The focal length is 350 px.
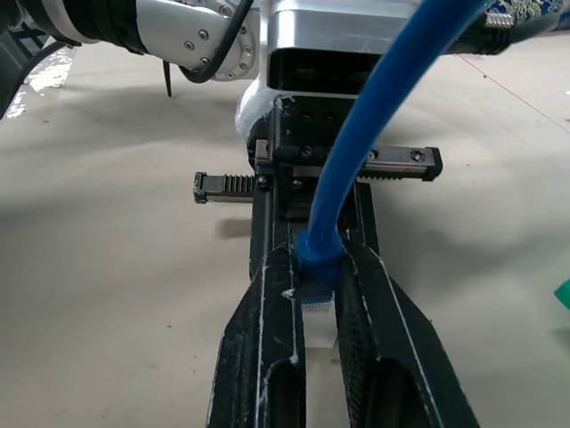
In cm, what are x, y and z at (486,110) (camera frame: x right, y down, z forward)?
(15.3, -7.7, 25.9)

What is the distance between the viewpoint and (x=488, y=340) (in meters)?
0.133

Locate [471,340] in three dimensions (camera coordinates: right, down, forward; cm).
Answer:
(7.3, 4.8, 13.3)

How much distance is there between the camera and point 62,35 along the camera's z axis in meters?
0.219

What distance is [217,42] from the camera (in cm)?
19.4

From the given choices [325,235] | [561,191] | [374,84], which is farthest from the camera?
[561,191]

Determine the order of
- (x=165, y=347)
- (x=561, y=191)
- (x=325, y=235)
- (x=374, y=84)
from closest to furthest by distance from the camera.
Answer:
(x=374, y=84) < (x=325, y=235) < (x=165, y=347) < (x=561, y=191)

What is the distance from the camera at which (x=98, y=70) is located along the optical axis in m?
0.298

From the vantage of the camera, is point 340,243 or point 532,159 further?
point 532,159

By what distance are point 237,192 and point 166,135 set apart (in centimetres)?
10.3

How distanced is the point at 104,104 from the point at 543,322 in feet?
0.960

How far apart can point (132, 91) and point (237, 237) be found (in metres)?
0.179

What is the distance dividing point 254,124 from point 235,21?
2.87 inches

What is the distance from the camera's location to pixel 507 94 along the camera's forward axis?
0.906ft

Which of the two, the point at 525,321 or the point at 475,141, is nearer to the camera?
the point at 525,321

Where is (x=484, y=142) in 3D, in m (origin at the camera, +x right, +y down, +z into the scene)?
(0.135, -0.047, 0.230)

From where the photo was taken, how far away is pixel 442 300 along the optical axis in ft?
0.477

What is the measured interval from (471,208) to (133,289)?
171mm

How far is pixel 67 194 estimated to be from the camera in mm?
193

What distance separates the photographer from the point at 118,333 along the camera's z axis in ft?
0.446

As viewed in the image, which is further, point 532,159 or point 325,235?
point 532,159

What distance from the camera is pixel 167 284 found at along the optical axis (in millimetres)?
150

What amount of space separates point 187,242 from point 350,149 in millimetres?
120
